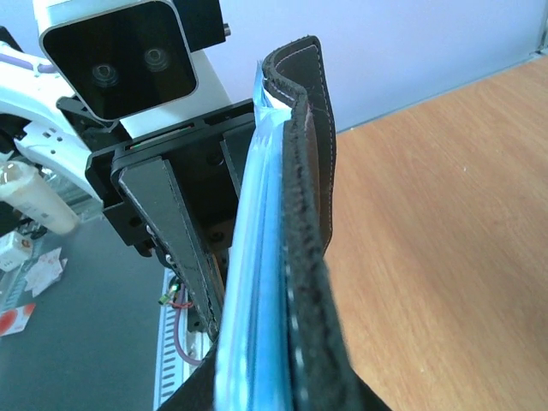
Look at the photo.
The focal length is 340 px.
Relative to the camera, point column 25, row 261 sits at a depth of 734 millimeters.
Relative to the camera, point column 522, row 59 sits at a depth of 702 millimeters.
Relative to the camera, point column 100, row 268 sits at a depth of 649 millimeters.
Relative to the camera, point column 458, row 18 sits at a depth of 641 millimeters.
